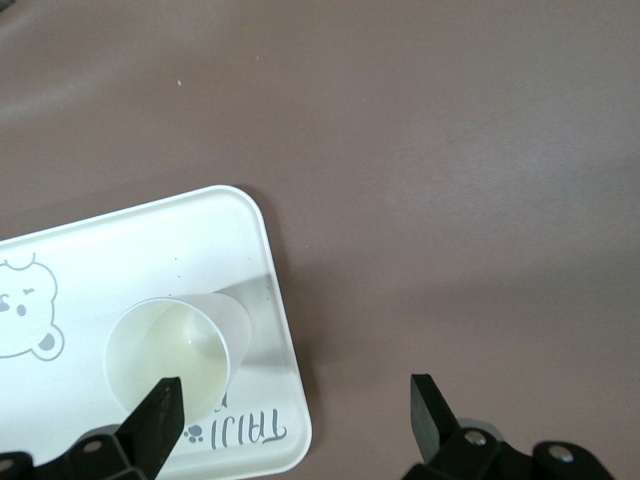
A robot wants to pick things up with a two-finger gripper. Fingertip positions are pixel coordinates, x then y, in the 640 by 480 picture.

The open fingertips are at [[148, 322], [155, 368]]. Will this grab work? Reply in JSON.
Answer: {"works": false, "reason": "too_narrow"}

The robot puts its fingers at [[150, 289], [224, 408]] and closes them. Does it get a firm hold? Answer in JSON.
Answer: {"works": true}

